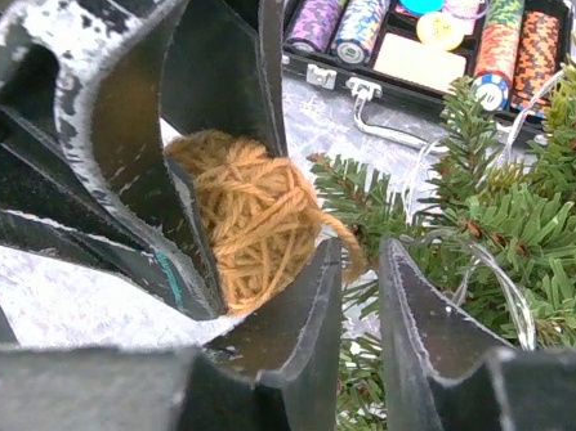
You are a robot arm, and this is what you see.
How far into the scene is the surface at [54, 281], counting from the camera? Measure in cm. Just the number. 46.0
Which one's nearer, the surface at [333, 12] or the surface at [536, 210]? surface at [536, 210]
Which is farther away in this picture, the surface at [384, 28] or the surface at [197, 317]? surface at [384, 28]
